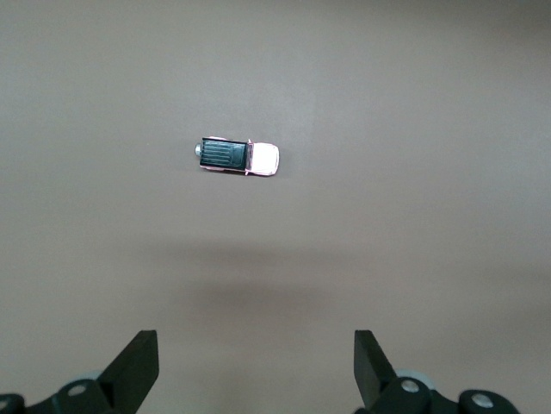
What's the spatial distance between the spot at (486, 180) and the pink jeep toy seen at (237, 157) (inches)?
It comes to 17.1 inches.
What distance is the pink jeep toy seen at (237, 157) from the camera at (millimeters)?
Somewhere near 526 millimeters.
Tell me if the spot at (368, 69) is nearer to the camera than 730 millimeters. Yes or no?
yes
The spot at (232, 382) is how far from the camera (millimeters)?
I'd estimate 605 millimeters.
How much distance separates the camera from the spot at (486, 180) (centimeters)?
It's roughly 57.9 centimeters from the lens.
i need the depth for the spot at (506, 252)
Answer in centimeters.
It's roughly 59.9 centimeters from the lens.
